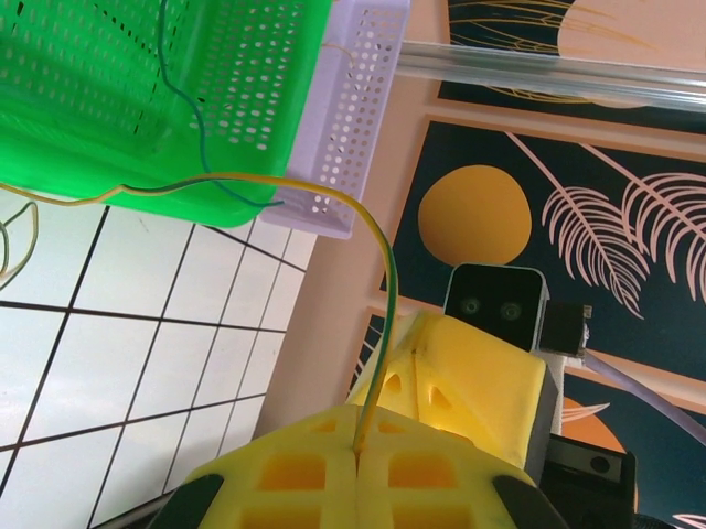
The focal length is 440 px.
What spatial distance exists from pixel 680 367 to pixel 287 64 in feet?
2.07

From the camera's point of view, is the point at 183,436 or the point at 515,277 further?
the point at 183,436

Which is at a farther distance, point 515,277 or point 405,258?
point 405,258

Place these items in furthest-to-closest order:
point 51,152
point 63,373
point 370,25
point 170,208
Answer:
point 370,25 → point 63,373 → point 170,208 → point 51,152

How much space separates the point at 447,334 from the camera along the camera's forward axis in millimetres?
109

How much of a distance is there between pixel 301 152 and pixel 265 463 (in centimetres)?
54.3

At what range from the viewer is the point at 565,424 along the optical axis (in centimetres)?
61.3

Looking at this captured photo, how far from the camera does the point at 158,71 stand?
1.079ft

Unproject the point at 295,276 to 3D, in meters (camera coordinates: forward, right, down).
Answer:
(0.666, -0.085, 0.014)

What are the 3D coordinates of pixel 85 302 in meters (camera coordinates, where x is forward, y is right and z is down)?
(0.328, -0.201, 0.027)

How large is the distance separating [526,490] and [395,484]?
0.067ft

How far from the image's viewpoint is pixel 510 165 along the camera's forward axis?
0.71 meters

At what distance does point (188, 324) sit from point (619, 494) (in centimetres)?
40.1

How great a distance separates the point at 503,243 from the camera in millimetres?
689

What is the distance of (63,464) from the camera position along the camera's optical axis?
0.35 metres

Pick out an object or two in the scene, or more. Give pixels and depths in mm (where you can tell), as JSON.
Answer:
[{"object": "green basket", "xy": [110, 99], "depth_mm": 299}, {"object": "green-yellow cable", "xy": [276, 184]}]

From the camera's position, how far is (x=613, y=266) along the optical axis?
2.092 ft

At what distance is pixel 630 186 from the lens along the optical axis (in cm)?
65.1
